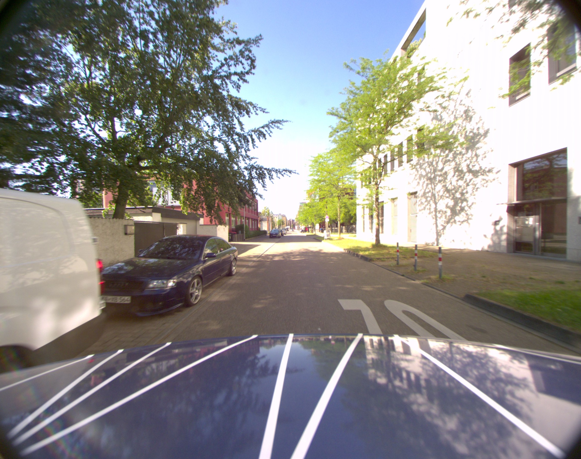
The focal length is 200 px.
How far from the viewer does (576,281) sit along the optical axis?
582 centimetres

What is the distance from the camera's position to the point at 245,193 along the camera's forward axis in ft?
25.5

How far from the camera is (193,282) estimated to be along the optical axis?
4234 mm

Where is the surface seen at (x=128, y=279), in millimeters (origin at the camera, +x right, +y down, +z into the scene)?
(-2921, 844, 3647)

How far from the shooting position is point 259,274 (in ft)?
25.7

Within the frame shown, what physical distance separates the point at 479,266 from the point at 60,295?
11673mm

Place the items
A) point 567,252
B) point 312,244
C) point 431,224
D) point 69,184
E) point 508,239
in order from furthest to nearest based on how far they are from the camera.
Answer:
1. point 312,244
2. point 431,224
3. point 508,239
4. point 567,252
5. point 69,184

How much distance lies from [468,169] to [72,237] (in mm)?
16221

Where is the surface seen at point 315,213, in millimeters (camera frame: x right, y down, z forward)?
(5671, -4399, 48383)

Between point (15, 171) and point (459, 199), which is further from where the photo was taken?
point (459, 199)

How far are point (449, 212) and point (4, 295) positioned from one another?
17125 mm

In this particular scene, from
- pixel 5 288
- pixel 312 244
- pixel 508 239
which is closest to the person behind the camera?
pixel 5 288

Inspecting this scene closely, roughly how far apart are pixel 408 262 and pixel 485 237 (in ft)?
16.5

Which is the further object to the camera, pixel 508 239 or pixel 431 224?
pixel 431 224

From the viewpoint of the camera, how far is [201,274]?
459 centimetres

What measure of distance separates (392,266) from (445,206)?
7758mm

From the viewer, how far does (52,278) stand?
1.81 meters

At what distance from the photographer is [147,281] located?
3.63m

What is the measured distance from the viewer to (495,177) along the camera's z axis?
10270 mm

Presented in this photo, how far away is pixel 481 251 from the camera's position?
36.3ft

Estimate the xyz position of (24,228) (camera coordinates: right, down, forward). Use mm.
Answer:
(-2207, -26, 1688)

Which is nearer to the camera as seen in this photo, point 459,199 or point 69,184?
point 69,184

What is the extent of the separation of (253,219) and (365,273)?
3868 cm
